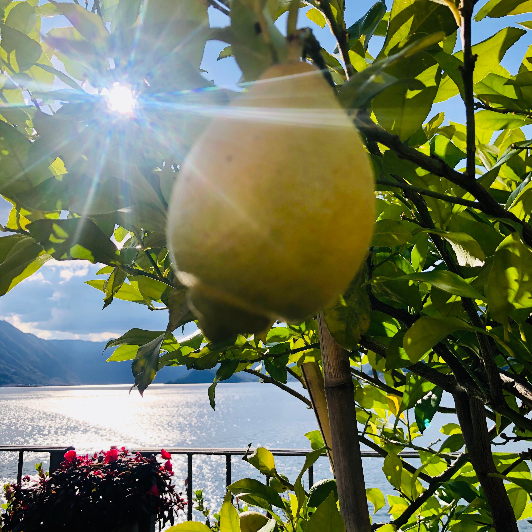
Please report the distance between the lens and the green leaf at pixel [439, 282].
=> About 53.7 centimeters.
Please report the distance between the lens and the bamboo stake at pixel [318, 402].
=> About 103.6 centimeters.
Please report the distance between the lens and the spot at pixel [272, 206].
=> About 36.0 centimeters.
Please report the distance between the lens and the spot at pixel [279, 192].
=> About 36.0 centimeters.
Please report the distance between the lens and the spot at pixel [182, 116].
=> About 41.9 centimeters.
